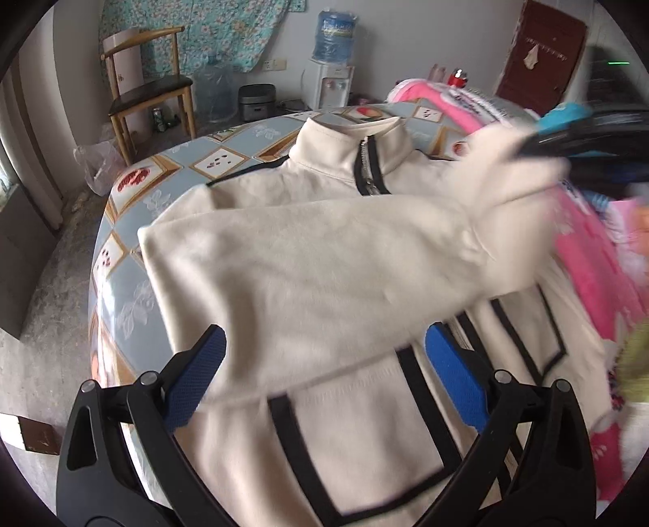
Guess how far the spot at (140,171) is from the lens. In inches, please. Approximately 11.7 inches.
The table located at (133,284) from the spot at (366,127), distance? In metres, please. It's about 0.349 metres.
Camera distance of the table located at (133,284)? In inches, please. Somewhere near 7.7 inches.
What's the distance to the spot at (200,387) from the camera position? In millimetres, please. 79 millimetres, roughly.
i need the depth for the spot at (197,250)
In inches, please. Somewhere near 8.2 inches.
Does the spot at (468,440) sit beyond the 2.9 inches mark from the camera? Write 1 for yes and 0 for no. 1
